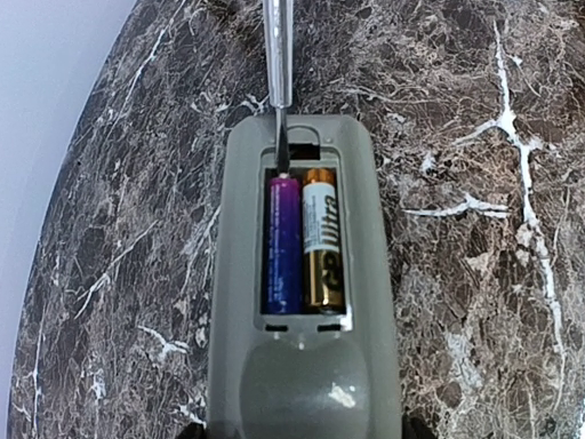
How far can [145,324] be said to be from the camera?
34.8 cm

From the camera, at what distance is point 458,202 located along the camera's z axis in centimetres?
24.6

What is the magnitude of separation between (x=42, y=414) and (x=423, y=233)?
0.51m

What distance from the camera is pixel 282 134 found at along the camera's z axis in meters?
0.12

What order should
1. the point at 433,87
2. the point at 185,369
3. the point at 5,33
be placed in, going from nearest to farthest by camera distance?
1. the point at 433,87
2. the point at 185,369
3. the point at 5,33

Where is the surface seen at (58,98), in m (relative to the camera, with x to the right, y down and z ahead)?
(-0.386, -0.202, 0.549)

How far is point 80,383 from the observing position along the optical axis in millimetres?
373

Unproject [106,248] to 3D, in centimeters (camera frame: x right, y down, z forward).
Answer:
(-21.1, 3.2, 41.1)

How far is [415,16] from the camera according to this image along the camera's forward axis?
0.31 m

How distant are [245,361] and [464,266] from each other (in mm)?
188

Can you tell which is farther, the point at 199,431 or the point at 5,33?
the point at 5,33

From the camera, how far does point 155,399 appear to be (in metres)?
0.32

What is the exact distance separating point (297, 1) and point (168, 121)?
0.20 meters

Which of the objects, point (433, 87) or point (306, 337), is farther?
point (433, 87)

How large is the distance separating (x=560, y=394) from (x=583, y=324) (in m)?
0.04

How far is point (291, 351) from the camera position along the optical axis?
0.286ft

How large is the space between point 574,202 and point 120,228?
0.42 meters

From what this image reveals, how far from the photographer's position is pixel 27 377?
0.44 m

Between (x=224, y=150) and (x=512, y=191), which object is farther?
(x=224, y=150)

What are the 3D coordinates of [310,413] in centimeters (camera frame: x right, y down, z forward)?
(0.4, 4.3, 8.0)

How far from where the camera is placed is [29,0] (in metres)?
0.47

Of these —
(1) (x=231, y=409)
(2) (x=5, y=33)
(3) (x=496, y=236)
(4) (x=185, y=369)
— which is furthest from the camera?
(2) (x=5, y=33)

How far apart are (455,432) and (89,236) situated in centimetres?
43.6
